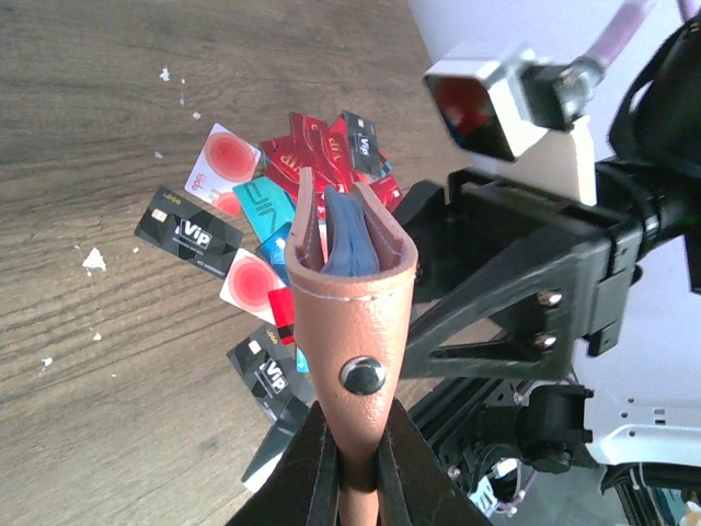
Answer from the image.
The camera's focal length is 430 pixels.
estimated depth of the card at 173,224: 0.371 meters
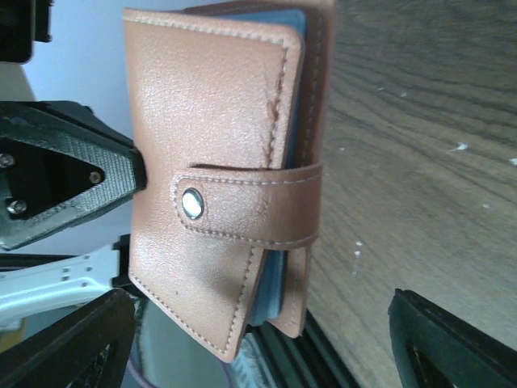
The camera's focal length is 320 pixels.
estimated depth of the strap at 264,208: 0.081 meters
